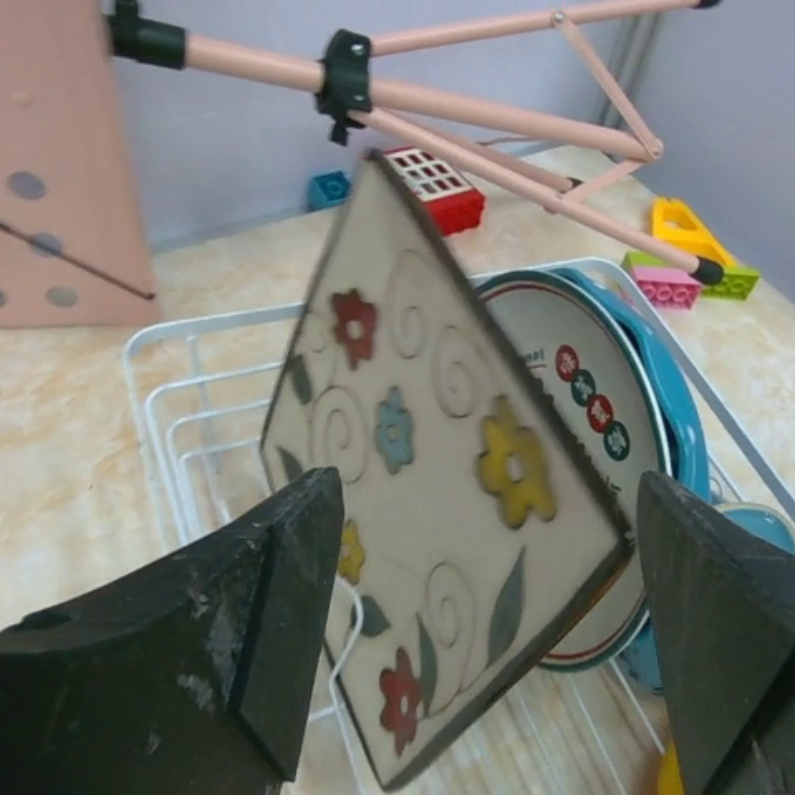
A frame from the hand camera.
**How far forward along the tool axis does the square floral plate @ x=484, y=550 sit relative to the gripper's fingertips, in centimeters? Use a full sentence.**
The fingertips would come level with the square floral plate @ x=484, y=550 after a forward move of 4.6 cm.

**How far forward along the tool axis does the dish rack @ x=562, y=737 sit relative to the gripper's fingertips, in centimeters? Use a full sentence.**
The fingertips would come level with the dish rack @ x=562, y=737 after a forward move of 2.7 cm.

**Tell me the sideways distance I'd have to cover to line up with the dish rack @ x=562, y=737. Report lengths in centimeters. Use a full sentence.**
The side offset from the fingertips to the dish rack @ x=562, y=737 works out to 4.3 cm to the right.

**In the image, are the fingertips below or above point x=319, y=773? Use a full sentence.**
The fingertips appear above point x=319, y=773 in the image.

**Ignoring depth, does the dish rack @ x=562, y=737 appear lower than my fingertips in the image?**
Yes.

